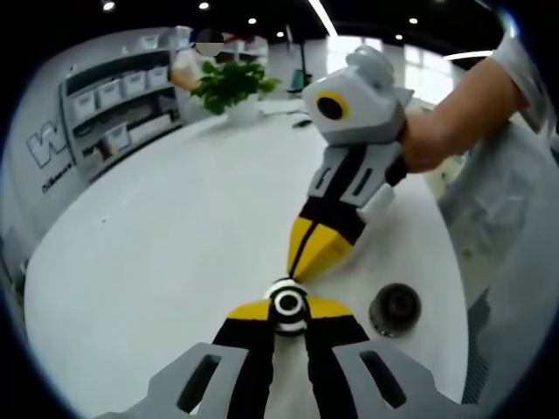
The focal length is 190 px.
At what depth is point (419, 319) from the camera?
0.106 m

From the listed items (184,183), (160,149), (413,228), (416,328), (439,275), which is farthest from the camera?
(160,149)

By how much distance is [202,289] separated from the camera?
150 mm

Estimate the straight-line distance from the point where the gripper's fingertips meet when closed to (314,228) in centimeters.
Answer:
5.5

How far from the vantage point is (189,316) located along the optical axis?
5.04 inches

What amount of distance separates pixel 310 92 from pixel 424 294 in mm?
196

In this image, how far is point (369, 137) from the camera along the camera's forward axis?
117 mm

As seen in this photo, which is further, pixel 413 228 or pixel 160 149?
pixel 160 149

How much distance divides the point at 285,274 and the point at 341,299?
0.054 metres

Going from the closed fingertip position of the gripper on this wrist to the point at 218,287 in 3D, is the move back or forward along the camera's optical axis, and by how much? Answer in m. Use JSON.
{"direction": "forward", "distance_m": 0.036}

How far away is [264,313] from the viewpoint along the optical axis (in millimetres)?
89

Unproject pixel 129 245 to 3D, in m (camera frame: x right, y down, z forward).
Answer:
(-0.227, 0.046, 0.197)

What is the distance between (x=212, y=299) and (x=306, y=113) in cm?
83.9

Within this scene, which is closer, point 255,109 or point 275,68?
point 255,109

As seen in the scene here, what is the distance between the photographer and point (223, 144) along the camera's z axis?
1.609ft

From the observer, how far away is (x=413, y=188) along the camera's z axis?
0.833 feet

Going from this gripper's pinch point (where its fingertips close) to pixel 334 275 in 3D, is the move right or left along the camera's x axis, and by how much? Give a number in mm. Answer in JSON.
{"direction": "right", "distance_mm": 40}

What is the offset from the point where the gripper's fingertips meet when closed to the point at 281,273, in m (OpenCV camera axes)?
(-0.007, -0.005, 0.046)

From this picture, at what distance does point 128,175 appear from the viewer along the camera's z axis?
1.462 feet

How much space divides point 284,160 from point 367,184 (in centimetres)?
26.0

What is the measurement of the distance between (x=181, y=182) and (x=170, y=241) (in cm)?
17.1

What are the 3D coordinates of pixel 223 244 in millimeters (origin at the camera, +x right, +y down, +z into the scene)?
(-68, 33, 193)

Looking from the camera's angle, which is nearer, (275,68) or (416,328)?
(416,328)

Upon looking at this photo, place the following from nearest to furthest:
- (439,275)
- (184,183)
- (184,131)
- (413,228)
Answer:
(439,275) → (413,228) → (184,183) → (184,131)

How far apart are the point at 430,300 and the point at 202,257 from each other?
0.756 feet

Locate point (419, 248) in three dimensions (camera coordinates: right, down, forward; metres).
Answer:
(0.147, 0.038, 0.163)

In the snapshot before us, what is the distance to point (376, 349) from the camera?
0.161ft
